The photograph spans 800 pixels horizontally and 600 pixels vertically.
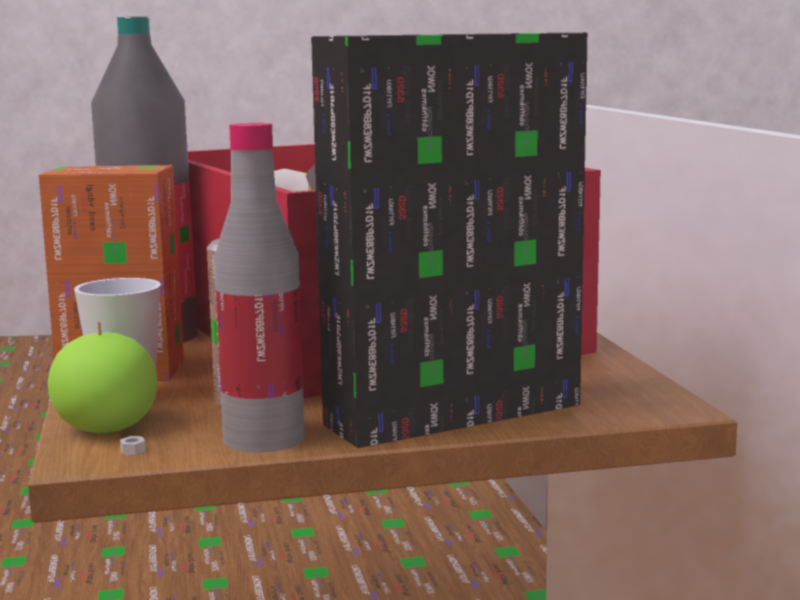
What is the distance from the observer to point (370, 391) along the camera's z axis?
0.837m

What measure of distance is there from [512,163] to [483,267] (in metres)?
0.079

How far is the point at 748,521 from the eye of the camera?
48.34 inches

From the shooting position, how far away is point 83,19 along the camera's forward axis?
11.969ft

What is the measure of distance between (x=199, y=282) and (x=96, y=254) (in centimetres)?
19.3

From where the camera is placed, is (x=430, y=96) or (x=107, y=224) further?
(x=107, y=224)

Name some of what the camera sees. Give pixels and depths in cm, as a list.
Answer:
- box (112,244): 98.9 cm
- bottle (258,305): 81.3 cm

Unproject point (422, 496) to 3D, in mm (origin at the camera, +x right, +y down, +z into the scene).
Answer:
(47, 414, 2459)

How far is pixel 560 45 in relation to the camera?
0.858m

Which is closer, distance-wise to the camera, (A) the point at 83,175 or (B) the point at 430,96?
(B) the point at 430,96

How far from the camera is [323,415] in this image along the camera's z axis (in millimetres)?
888

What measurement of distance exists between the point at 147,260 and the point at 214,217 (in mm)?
127

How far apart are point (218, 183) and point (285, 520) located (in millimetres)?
1383

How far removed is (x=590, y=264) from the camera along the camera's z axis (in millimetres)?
1063

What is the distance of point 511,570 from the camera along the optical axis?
211.3 cm

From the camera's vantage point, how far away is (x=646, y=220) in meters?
1.436

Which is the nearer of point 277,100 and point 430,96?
point 430,96

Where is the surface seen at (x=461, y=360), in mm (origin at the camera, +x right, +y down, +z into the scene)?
(46, 45, 869)
